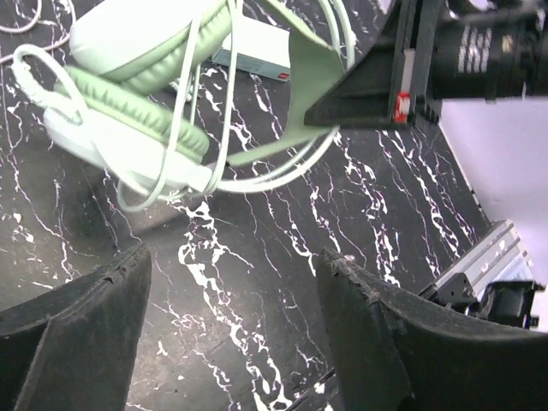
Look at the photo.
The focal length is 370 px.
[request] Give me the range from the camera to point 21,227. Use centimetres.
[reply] 31.5 cm.
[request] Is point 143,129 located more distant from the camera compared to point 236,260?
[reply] Nope.
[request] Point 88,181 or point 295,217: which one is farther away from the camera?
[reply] Point 295,217.
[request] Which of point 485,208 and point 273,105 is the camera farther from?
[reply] Point 485,208.
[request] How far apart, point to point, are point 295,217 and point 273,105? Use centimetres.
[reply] 15.5 cm.
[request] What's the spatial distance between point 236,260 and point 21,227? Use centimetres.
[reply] 22.0 cm.
